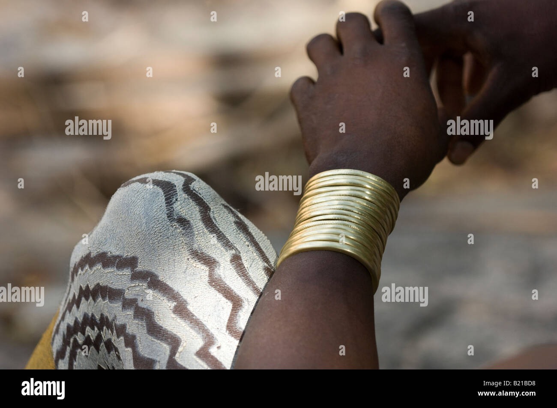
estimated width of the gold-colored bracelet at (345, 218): 62 millimetres
